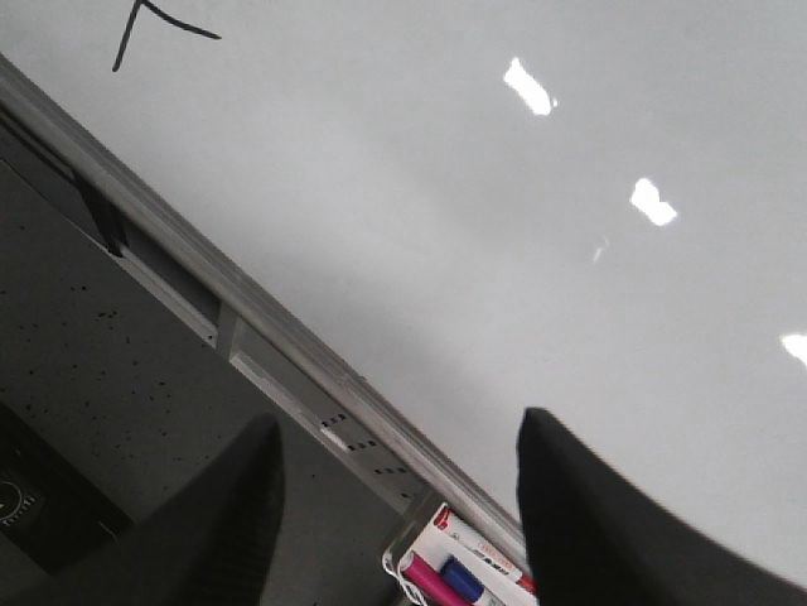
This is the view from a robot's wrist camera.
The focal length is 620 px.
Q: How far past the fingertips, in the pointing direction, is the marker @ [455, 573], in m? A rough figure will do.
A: About 0.26 m.
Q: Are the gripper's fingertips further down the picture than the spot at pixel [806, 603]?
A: No.
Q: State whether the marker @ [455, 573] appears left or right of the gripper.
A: From what I can see, right.
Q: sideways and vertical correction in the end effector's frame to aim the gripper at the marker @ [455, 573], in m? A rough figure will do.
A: Go 0.04 m to the right and 0.28 m down.
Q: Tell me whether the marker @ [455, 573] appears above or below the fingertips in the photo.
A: In the photo, the marker @ [455, 573] is below the fingertips.
